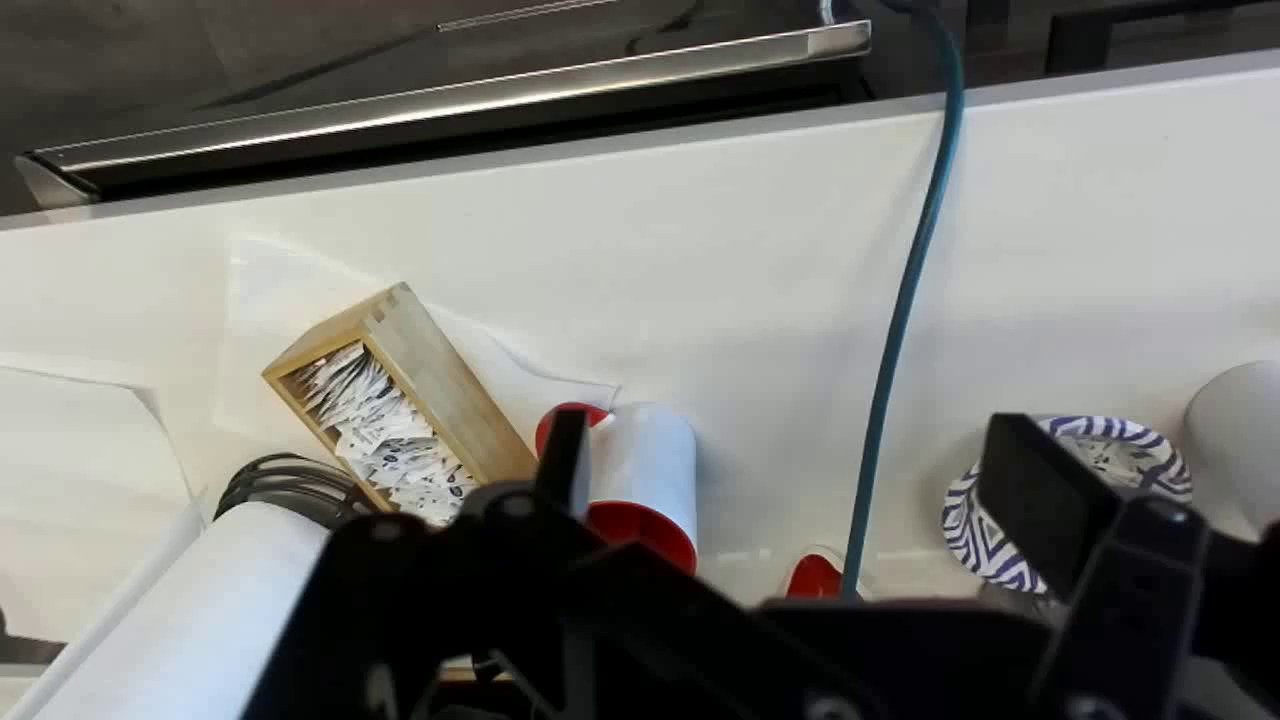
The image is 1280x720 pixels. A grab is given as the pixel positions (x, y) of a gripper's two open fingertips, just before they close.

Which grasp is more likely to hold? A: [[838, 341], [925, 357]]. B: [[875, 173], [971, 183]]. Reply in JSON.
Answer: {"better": "A", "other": "off_balance"}

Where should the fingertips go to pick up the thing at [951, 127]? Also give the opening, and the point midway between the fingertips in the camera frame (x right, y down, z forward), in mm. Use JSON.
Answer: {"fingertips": [[859, 337], [909, 347]], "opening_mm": 29, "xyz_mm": [136, -12, 419]}

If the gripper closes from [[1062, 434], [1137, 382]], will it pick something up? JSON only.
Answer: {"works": true}

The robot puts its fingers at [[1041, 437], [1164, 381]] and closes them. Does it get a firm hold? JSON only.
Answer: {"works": true}

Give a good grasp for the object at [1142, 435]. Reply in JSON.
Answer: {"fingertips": [[1082, 447], [1175, 386]]}

